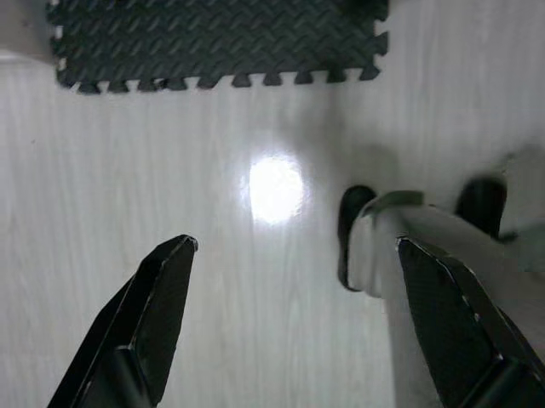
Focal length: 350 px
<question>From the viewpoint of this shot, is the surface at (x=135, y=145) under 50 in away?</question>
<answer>yep</answer>
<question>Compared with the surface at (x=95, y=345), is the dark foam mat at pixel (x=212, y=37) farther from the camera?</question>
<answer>yep</answer>
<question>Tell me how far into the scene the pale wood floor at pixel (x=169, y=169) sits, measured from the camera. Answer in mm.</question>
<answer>659 mm</answer>
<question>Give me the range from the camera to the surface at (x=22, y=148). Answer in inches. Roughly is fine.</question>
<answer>27 in</answer>
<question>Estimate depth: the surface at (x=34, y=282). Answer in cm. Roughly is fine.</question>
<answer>75 cm</answer>
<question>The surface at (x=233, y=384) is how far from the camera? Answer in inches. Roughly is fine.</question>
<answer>29 in</answer>
